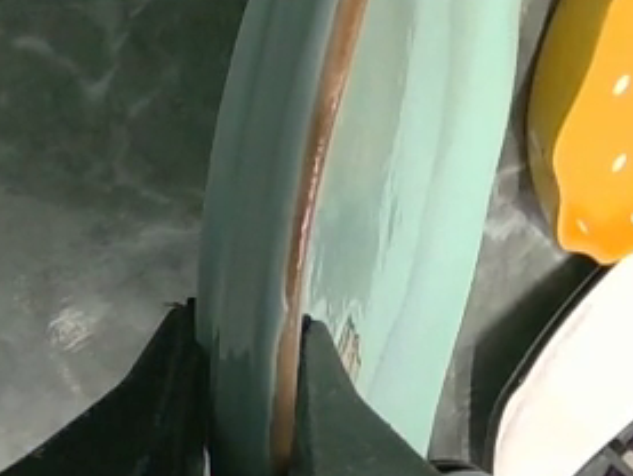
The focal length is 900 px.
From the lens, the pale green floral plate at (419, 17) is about 19 cm away.
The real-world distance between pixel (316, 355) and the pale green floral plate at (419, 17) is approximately 10 cm.
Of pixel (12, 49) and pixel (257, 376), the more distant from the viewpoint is pixel (12, 49).
